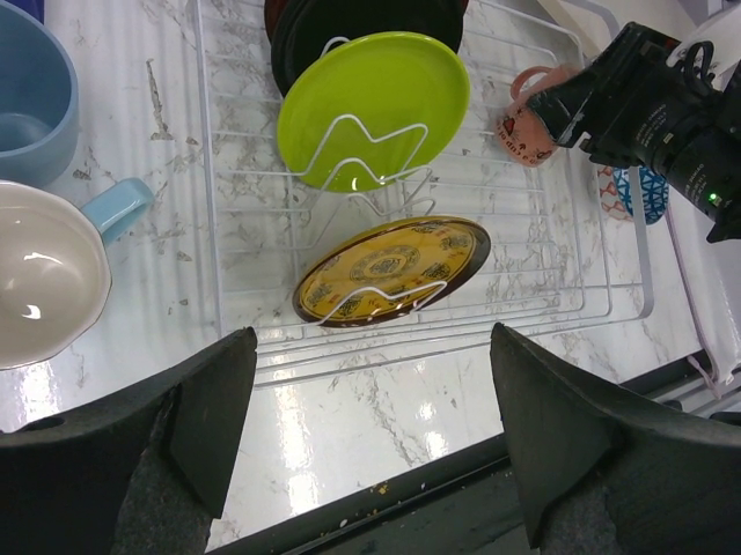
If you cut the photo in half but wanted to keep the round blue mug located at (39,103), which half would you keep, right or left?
left
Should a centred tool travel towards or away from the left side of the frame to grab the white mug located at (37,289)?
towards
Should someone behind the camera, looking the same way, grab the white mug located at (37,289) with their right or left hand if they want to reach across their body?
right
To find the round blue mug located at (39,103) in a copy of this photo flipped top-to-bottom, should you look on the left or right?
left
